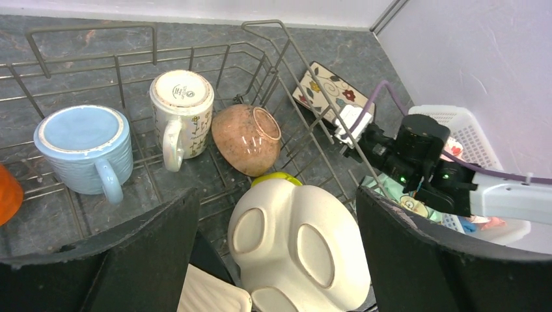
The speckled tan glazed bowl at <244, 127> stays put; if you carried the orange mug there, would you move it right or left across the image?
right
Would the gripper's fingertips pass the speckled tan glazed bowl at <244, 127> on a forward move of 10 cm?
nope
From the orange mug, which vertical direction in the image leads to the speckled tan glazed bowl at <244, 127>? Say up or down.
up
